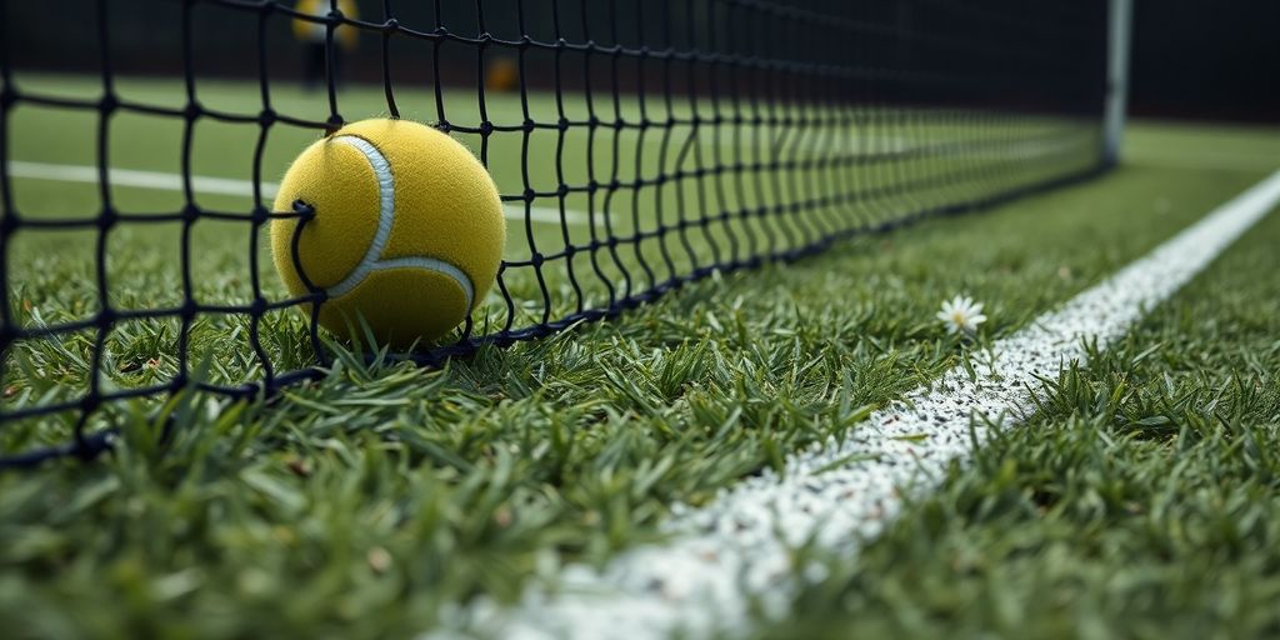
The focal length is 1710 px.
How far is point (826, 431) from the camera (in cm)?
44.9
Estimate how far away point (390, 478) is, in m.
0.402
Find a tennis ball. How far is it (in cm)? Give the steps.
Position in the image: (389, 229)
Opposite edges: (291, 165), (484, 294)
Span in pixels = sqrt((484 - 291)**2 + (294 - 165)**2) = 232 px
Physical span ~ 6.6 cm
Depth = focal length * physical span / span in pixels = 1710 * 6.6 / 232 = 48.6 cm
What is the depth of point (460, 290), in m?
0.499
